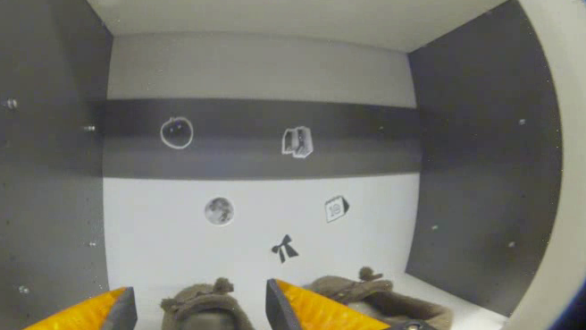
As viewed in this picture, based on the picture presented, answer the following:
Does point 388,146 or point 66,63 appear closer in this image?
point 66,63

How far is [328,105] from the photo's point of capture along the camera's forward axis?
366mm

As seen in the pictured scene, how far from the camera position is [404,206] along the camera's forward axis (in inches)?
16.05

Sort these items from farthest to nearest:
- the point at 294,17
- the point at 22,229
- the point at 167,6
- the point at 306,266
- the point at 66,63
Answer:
the point at 306,266, the point at 294,17, the point at 167,6, the point at 66,63, the point at 22,229

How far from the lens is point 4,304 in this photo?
88mm

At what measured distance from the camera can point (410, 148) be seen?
0.406 meters

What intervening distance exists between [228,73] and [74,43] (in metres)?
0.186

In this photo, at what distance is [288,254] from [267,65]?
0.897 feet

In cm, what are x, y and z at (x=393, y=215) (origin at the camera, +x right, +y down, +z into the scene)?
(15.3, 8.4, 40.2)

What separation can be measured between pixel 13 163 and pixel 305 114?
0.316 m

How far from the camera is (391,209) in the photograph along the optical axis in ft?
1.313

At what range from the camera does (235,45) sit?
32.9 centimetres

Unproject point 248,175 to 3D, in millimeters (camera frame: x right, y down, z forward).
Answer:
(-52, 15, 338)

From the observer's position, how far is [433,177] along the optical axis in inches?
16.57

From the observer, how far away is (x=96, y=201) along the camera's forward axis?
27.5 centimetres

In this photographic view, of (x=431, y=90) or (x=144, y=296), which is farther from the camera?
(x=431, y=90)

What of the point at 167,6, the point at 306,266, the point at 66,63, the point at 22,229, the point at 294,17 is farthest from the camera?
the point at 306,266

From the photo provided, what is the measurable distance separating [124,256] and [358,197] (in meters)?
0.318

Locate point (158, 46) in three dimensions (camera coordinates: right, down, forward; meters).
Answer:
(-0.160, -0.172, 0.300)

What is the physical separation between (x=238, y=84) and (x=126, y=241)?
0.266 metres

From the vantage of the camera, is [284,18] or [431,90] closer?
[284,18]

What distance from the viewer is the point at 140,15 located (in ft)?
0.795

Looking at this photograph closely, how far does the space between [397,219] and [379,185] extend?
0.071 meters
